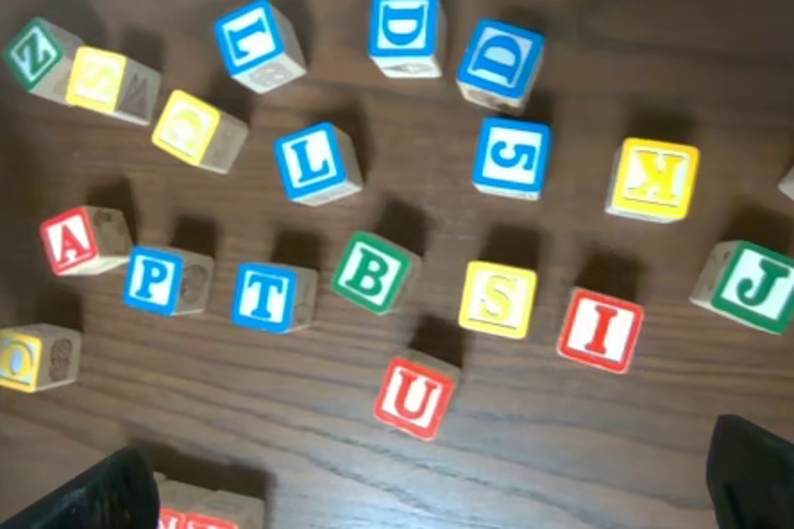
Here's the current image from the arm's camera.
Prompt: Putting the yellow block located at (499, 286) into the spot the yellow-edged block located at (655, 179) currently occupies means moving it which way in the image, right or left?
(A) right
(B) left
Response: (A) right

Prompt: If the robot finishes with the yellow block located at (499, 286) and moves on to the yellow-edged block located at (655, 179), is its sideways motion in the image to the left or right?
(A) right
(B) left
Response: (A) right

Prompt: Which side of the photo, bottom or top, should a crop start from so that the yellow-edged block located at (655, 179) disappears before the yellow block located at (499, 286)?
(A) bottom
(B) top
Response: (B) top

